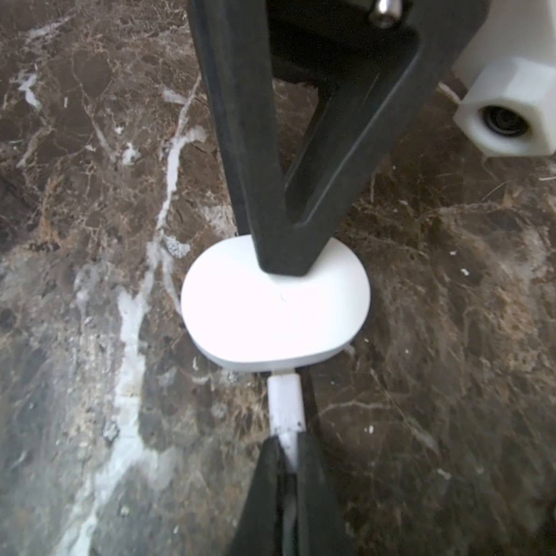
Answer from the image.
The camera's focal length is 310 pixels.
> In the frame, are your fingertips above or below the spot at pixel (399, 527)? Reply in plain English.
The fingertips appear above the spot at pixel (399, 527) in the frame.
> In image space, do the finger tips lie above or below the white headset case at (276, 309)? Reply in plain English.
The finger tips appear below the white headset case at (276, 309) in the picture.
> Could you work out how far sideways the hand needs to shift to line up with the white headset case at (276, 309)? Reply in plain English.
It's 0.5 cm left.
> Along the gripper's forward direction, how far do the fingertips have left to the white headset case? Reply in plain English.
Something like 1.7 cm.
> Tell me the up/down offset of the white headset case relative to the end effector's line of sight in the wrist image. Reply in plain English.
About 3.8 cm up.
